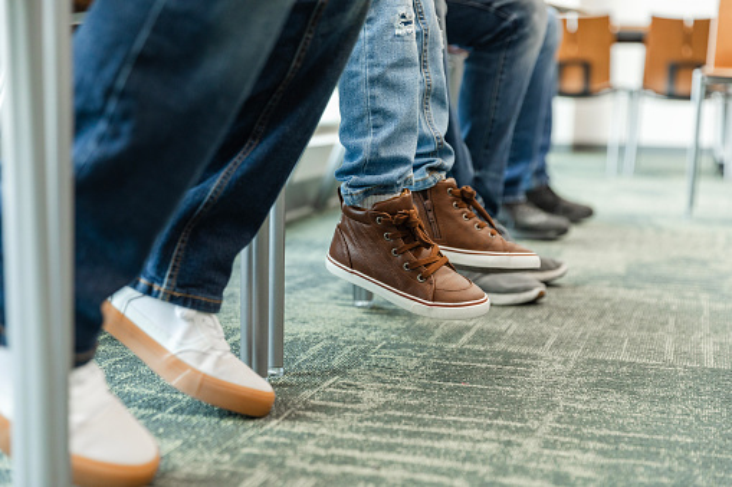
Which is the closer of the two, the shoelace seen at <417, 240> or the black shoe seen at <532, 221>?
The shoelace.
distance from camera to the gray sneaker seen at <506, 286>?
6.4 ft.
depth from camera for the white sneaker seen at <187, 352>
4.4 ft.
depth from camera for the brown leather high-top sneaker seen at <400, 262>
5.3 ft.
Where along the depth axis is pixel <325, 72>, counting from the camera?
4.4 ft.
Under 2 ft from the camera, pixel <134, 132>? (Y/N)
N.
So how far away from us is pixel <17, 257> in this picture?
3.5 ft.
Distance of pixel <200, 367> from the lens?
4.4 ft.
